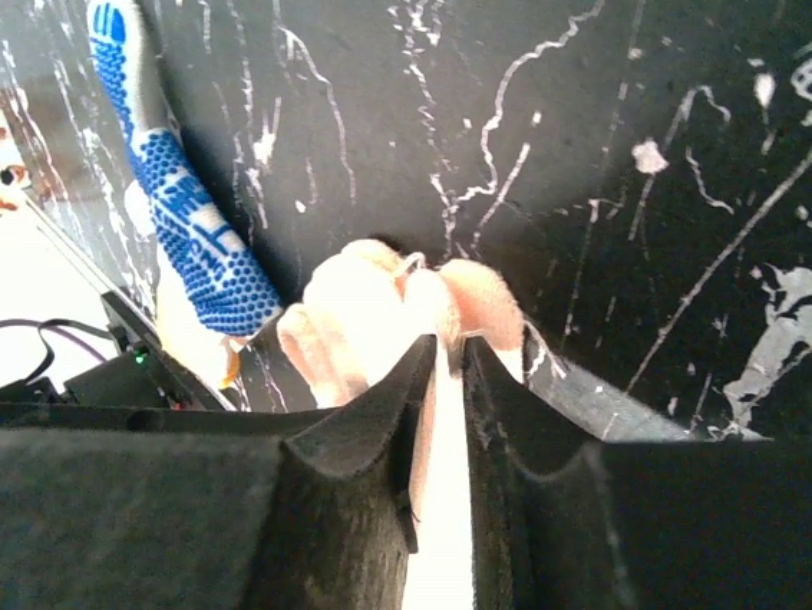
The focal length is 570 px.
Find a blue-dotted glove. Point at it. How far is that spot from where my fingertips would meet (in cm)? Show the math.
Where the fingertips would meet: pixel (450, 345), depth ~ 14.9 cm
Blue-dotted glove: pixel (231, 293), depth ~ 23.8 cm
Ahead = object depth - fingertip depth = 23.8 - 14.9 = 8.9 cm
Right of the fingertips ~ -9.4 cm
Down from the fingertips ~ -1.0 cm
Distance = sqrt(ahead**2 + right**2 + down**2) = sqrt(8.9**2 + (-9.4)**2 + (-1.0)**2) = 13.0 cm
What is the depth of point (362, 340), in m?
0.177
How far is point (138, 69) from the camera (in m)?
0.237
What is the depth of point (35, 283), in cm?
64.6
